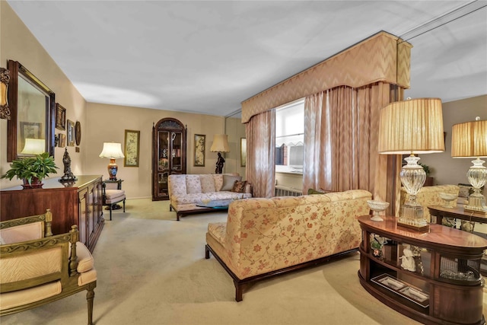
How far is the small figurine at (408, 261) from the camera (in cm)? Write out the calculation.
Endpoints: (408, 247), (409, 271)
Real size ≈ 18.4 cm
Apparent size = √((409 - 408)² + (271 - 247)²) = 24 px
Focal length ≈ 210 px
Distance = focal length × real size / apparent size = 210 × 18.4 / 24 = 161.0 cm
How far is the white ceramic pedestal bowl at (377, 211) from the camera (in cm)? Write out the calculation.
Endpoints: (367, 203), (389, 203)
Real size ≈ 20.1 cm
Apparent size = 389 - 367 = 22 px
Distance = focal length × real size / apparent size = 210 × 20.1 / 22 = 191.9 cm
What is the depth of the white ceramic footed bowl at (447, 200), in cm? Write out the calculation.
Endpoints: (439, 197), (457, 197)
Real size ≈ 19.3 cm
Apparent size = 457 - 439 = 18 px
Distance = focal length × real size / apparent size = 210 × 19.3 / 18 = 225.2 cm
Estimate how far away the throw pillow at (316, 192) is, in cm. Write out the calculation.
Endpoints: (307, 192), (325, 192)
Real size ≈ 24.8 cm
Apparent size = 325 - 307 = 18 px
Distance = focal length × real size / apparent size = 210 × 24.8 / 18 = 289.3 cm
